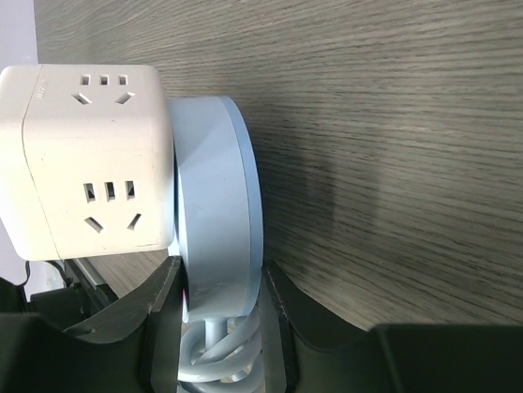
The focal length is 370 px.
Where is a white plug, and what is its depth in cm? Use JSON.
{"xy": [71, 141], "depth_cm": 10.7}
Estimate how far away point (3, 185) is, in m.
0.110
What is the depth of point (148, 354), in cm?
8.1
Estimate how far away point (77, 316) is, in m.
0.442
